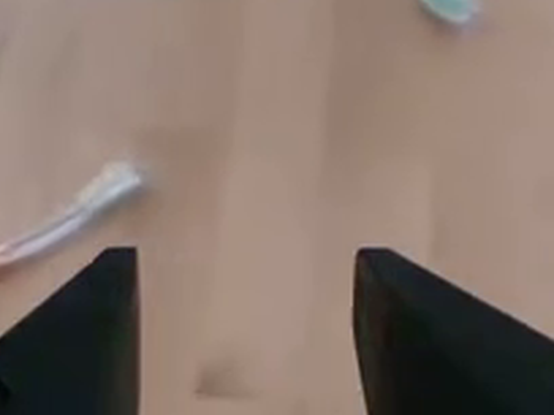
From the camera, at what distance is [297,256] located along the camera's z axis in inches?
15.38

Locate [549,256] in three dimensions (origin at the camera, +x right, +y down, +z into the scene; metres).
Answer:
(0.107, 0.019, 0.367)

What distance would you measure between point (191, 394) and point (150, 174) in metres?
0.109

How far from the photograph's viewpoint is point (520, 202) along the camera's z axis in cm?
37.8

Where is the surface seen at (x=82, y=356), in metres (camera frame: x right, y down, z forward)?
(-0.017, 0.013, 0.074)

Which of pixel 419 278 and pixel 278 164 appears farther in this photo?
pixel 278 164

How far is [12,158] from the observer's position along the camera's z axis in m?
0.448

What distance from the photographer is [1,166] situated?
44.8 centimetres

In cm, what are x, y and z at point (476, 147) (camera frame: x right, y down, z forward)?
(8.5, -2.7, 39.3)

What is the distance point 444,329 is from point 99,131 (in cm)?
37.7

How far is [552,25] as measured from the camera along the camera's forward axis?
409 millimetres

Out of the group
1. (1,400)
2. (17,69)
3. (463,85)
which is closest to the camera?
(1,400)

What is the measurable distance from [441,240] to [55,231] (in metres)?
0.179

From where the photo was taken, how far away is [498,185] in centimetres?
38.3

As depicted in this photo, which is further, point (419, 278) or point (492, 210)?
point (492, 210)

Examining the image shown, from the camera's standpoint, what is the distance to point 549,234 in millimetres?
370

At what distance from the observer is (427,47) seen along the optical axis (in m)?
0.419

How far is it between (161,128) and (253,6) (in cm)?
8.1

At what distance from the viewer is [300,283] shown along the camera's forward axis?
1.263 ft

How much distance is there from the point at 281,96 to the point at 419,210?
89mm

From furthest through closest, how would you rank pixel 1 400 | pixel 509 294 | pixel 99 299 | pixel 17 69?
pixel 17 69 > pixel 509 294 > pixel 99 299 > pixel 1 400

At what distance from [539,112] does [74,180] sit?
8.62 inches

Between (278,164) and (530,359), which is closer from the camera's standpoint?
(530,359)
